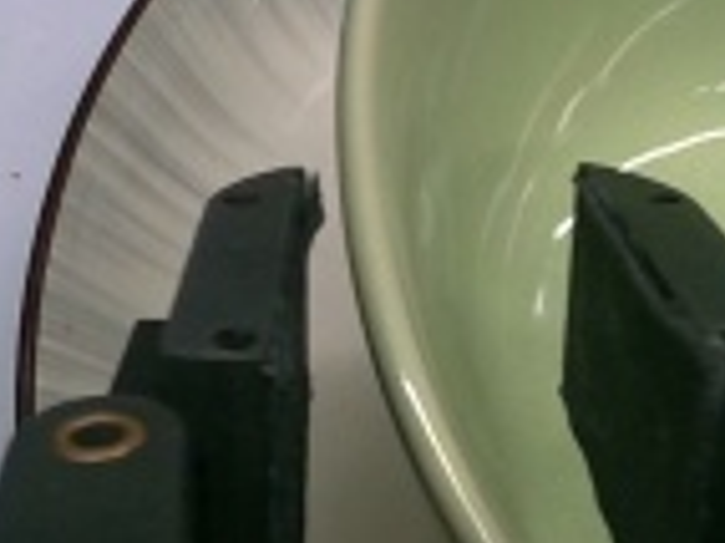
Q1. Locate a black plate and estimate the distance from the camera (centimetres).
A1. This photo doesn't show any black plate.

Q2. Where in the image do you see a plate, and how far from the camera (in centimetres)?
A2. (195,98), 13 cm

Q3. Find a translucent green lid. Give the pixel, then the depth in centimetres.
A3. No translucent green lid in view, so I can't say.

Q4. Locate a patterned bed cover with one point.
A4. No patterned bed cover in view, so I can't say.

